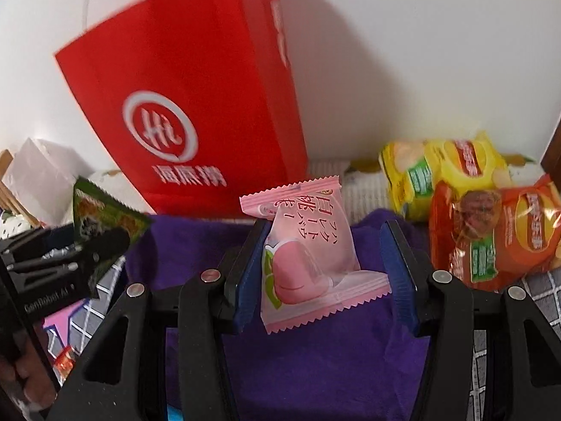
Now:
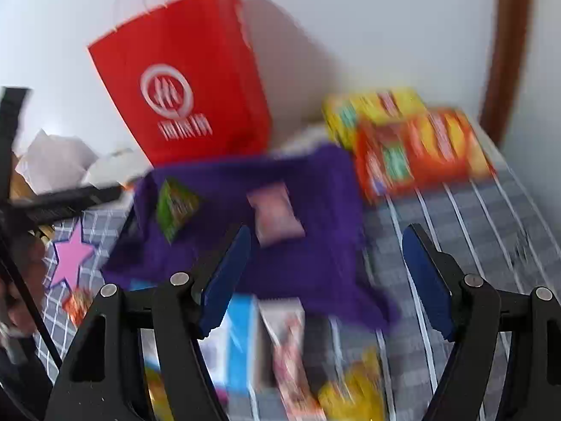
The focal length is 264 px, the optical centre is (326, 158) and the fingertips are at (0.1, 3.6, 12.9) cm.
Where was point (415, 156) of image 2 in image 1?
[504, 246]
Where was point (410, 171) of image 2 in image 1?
[495, 265]
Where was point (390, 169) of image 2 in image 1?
[475, 264]
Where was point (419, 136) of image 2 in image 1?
[513, 223]
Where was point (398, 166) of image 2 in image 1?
[485, 260]
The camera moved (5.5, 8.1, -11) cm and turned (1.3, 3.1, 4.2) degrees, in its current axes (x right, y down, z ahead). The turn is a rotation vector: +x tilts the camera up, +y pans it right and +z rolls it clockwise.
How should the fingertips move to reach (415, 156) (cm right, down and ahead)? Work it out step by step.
Match in image 1: (504, 246)
Lens distortion: too large to triangulate
Depth by eye ≈ 31.9 cm
Right of the camera ≈ 11.2 cm
Down from the camera ≈ -0.3 cm
Offset = (right, down, depth) − fingertips = (11.2, -0.3, 31.9) − (0.1, 3.6, 12.9) = (11.1, -3.9, 19.0) cm
Between the fingers? no
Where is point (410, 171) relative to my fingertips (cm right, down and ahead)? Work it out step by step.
Match in image 1: (495, 265)
Lens distortion: too large to triangulate
Depth by eye ≈ 31.6 cm
Right of the camera ≈ 10.4 cm
Down from the camera ≈ 1.6 cm
Offset = (right, down, depth) − fingertips = (10.4, 1.6, 31.6) − (0.1, 3.6, 12.9) = (10.3, -2.0, 18.7) cm
Between the fingers? no
